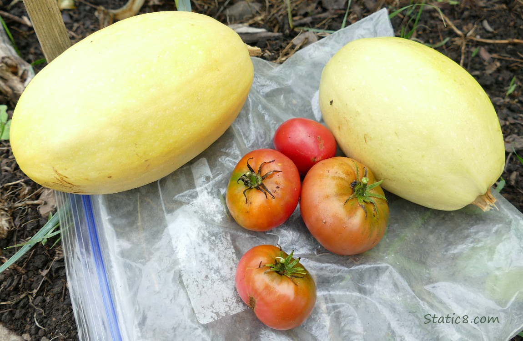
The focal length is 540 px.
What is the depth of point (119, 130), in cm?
40.9
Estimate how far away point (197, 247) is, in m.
0.47
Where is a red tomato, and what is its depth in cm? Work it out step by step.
Position in the image: (344, 206)
Endpoints: (321, 161), (364, 250)
Size in pixels = √((364 - 321)² + (250 - 161)²) = 99 px
Physical size ≈ 8.1 cm
Depth = focal length × physical size / size in pixels = 540 × 8.1 / 99 = 44.2 cm
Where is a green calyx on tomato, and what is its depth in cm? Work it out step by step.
Position in the image: (365, 192)
Endpoints: (354, 162), (376, 218)
Size in pixels = √((376 - 354)² + (218 - 162)²) = 60 px
Physical size ≈ 4.9 cm
Depth = focal length × physical size / size in pixels = 540 × 4.9 / 60 = 44.1 cm
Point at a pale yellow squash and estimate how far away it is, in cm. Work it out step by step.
Position in the image: (132, 103)
Endpoints: (17, 157), (244, 47)
Size in pixels = √((244 - 17)² + (157 - 47)²) = 252 px
Physical size ≈ 19.9 cm
Depth = focal length × physical size / size in pixels = 540 × 19.9 / 252 = 42.6 cm
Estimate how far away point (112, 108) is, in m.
0.41
